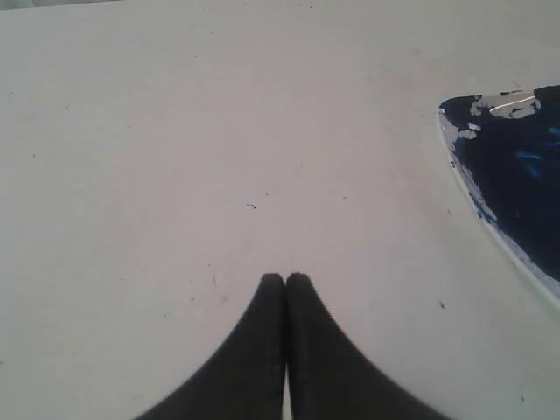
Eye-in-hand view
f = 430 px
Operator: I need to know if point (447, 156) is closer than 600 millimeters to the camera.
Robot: Yes.
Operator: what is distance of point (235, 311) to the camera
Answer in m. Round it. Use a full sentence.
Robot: Point (235, 311) has a depth from the camera of 0.26 meters.
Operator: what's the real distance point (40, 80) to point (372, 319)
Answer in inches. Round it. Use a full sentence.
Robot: The actual distance between point (40, 80) and point (372, 319) is close to 17 inches.
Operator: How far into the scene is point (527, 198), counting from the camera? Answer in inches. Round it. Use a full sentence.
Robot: In this image, the depth of point (527, 198) is roughly 12 inches.
